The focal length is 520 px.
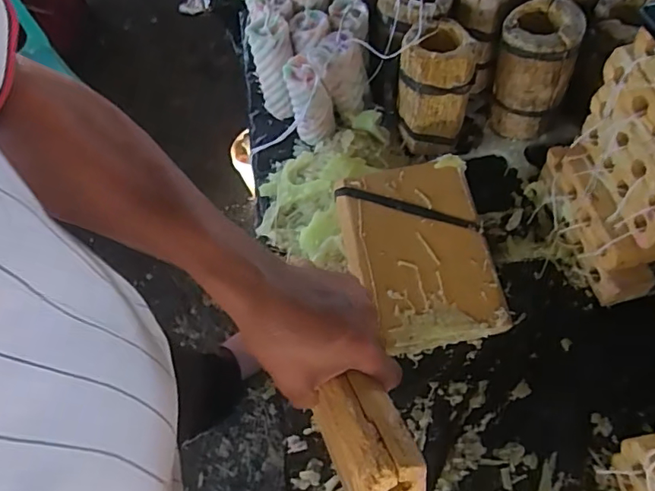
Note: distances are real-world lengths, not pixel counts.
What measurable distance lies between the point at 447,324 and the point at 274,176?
1.041 ft

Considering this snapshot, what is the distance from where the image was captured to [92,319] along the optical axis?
0.956ft

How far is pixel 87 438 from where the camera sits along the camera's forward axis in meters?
0.268

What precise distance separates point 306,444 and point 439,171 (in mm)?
352

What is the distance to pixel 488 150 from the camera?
2.399 feet

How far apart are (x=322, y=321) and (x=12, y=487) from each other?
196 millimetres

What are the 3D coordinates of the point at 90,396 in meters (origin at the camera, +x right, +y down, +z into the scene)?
(-0.124, 0.079, 0.275)

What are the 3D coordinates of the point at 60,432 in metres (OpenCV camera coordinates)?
(-0.129, 0.090, 0.256)

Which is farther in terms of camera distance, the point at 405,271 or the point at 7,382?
the point at 405,271

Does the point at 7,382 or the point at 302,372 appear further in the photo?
the point at 302,372

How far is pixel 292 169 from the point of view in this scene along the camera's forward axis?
0.727 m

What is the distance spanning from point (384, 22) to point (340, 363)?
503 mm

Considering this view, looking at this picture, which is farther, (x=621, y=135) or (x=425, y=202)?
(x=425, y=202)

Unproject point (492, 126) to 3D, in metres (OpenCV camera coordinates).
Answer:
(0.237, -0.171, 0.742)

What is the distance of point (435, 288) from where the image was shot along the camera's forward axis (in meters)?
0.582

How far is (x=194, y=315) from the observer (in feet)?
4.954

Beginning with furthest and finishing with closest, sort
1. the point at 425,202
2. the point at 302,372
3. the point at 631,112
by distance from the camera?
the point at 425,202 → the point at 631,112 → the point at 302,372

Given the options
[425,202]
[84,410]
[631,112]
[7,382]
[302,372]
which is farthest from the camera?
[425,202]

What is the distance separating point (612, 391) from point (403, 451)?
0.352 meters

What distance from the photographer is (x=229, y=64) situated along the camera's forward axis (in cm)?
202.4

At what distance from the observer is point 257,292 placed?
0.362 m

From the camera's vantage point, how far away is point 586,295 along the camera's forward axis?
62.0cm

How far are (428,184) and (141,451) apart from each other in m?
0.442
